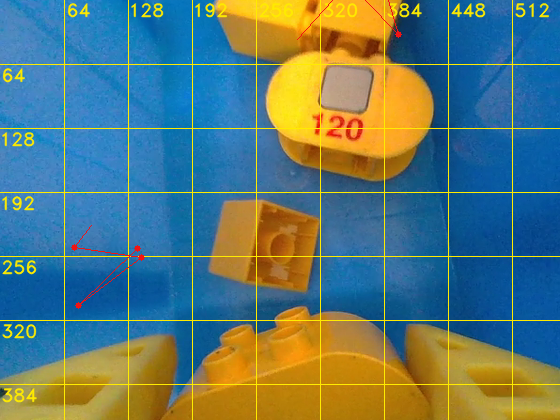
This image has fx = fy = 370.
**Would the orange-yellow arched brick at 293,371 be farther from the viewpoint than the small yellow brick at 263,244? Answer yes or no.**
no

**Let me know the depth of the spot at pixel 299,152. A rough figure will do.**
158 millimetres

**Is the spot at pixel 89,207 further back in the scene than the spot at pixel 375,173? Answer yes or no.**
no

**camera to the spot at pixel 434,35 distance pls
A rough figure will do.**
143 millimetres

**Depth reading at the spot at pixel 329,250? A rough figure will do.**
165 millimetres

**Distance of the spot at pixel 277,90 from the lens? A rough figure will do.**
146 millimetres

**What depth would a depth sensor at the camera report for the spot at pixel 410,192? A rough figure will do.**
163 millimetres

